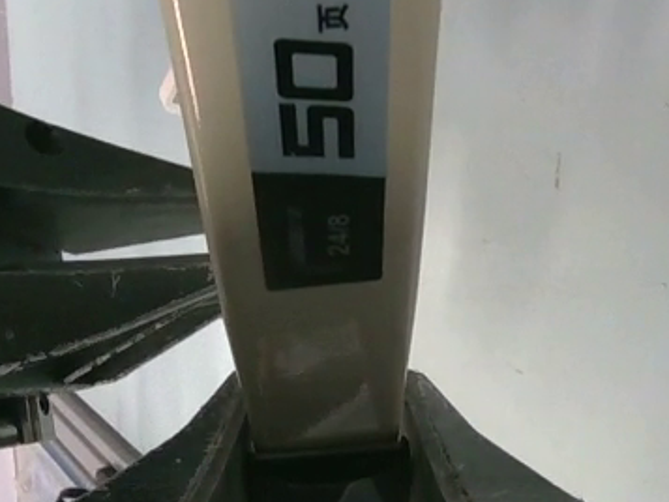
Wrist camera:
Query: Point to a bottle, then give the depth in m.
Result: I can't spot any bottle.
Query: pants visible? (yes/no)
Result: No.
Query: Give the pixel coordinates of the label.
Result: (315, 92)
